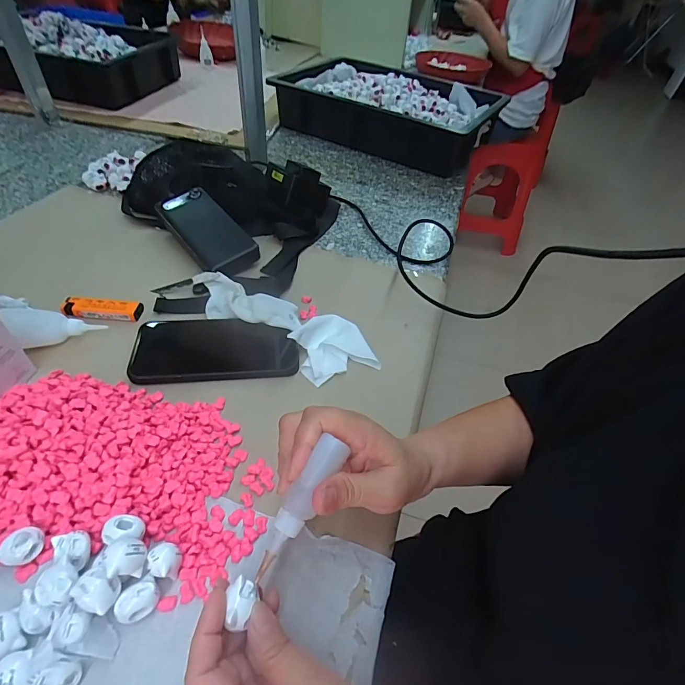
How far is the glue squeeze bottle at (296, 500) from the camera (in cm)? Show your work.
Edge pixels: (339, 440), (255, 582)
Physical size: about 10.0 cm
Apparent size = sqrt((339 - 255)^2 + (582 - 440)^2) = 165 px
Focal length: about 390 px
Distance from the camera = focal length * physical size / apparent size = 390 * 10.0 / 165 = 23.6 cm
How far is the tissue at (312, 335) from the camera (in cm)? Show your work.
Edge pixels: (194, 276), (346, 371)
Physical size: about 19.7 cm
Apparent size = sqrt((346 - 194)^2 + (371 - 276)^2) = 179 px
Distance from the camera = focal length * physical size / apparent size = 390 * 19.7 / 179 = 42.9 cm
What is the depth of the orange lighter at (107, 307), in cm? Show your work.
Edge pixels: (61, 305), (143, 311)
Physical size: about 9.0 cm
Apparent size = sqrt((143 - 61)^2 + (311 - 305)^2) = 82 px
Distance from the camera = focal length * physical size / apparent size = 390 * 9.0 / 82 = 42.8 cm
